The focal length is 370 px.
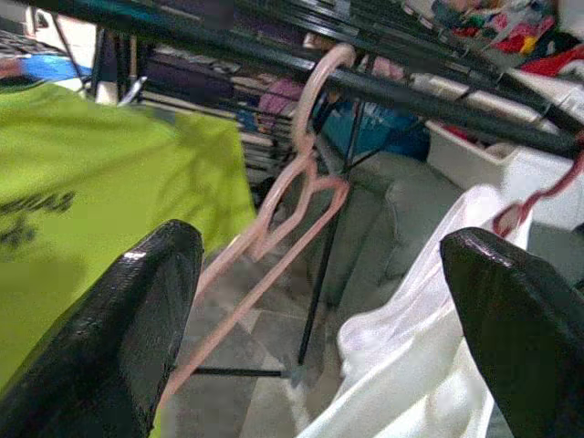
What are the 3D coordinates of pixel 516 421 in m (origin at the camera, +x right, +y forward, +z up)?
(0.046, 0.075, -0.042)

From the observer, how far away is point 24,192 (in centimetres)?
20.7

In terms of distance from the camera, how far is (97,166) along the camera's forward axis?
0.240 meters

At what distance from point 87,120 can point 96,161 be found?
0.090ft

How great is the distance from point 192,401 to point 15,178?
30.56 inches

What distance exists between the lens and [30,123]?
0.198 m

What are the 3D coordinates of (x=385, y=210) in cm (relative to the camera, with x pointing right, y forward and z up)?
(21.2, 83.2, 1.1)

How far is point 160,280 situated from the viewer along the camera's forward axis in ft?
0.237

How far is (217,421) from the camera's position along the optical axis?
2.671 ft

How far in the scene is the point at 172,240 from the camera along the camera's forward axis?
83mm

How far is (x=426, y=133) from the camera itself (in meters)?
1.023

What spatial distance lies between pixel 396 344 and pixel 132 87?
87.5 cm

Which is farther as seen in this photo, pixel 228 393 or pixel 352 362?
pixel 228 393

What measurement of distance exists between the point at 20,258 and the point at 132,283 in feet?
0.689

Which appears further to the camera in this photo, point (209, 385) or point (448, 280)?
point (209, 385)

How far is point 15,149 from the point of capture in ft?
0.638

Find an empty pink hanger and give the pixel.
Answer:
(292, 192)

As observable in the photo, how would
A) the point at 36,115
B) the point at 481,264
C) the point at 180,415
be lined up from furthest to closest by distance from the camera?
the point at 180,415, the point at 36,115, the point at 481,264
